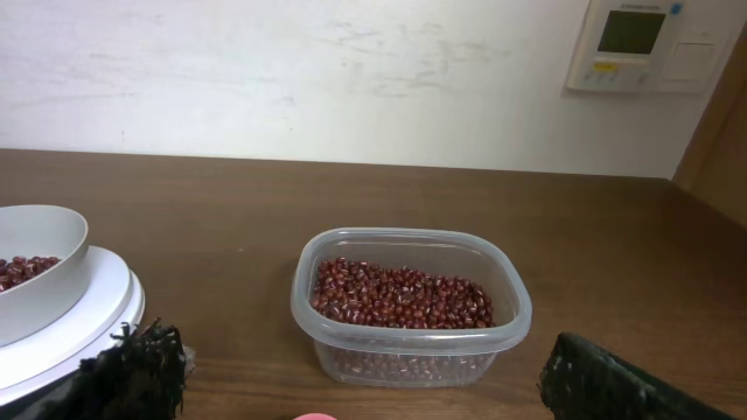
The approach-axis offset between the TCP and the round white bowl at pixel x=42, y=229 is 7.5 in.
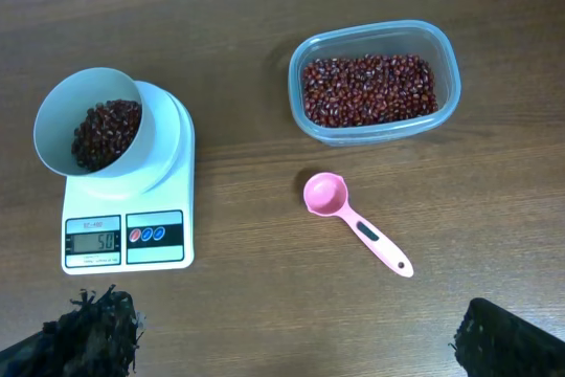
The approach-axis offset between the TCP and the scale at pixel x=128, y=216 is 10.2 in.
